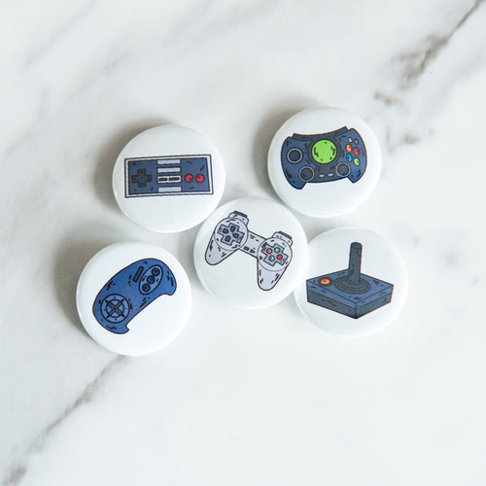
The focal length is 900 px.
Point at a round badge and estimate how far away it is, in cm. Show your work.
Location: (133, 297)
Edge pixels: (76, 295), (190, 301)
Size in pixels = √((190 − 76)² + (301 − 295)²) = 114 px
True size ≈ 2.5 cm
Depth = focal length × true size ÷ size in pixels = 900 × 2.5 ÷ 114 = 19.7 cm
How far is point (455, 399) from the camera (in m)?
0.21
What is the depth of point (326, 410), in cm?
20.6
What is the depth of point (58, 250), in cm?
20.2
